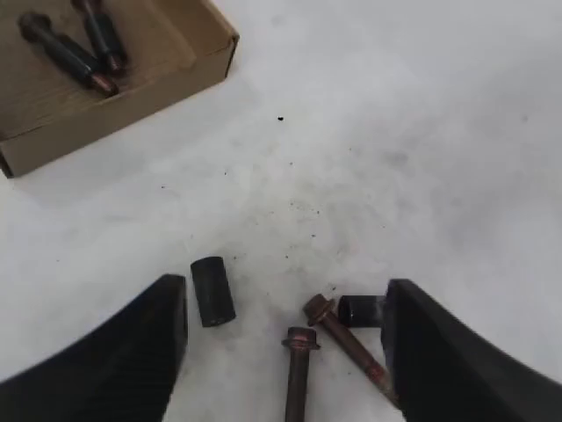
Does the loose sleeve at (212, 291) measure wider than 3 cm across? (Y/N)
N
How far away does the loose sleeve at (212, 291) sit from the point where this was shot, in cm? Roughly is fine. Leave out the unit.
22
